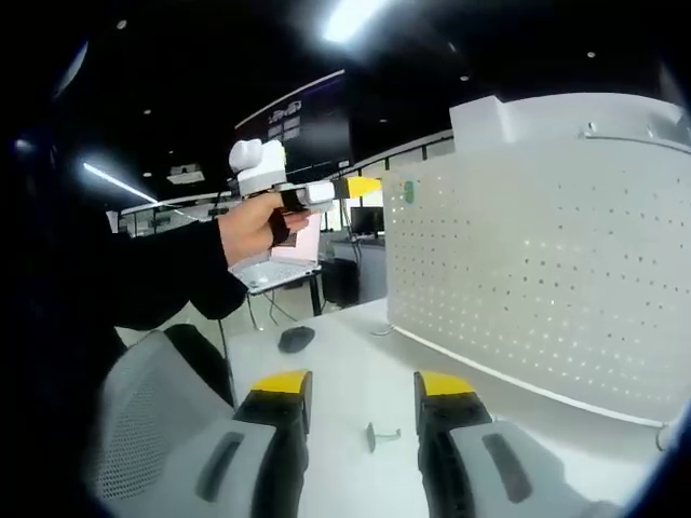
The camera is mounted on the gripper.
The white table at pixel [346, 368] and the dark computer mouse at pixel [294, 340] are one hundred forty-one millimetres apart.
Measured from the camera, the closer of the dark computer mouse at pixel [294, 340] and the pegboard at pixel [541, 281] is the pegboard.
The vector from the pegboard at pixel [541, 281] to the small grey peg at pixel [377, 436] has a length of three hundred millimetres.
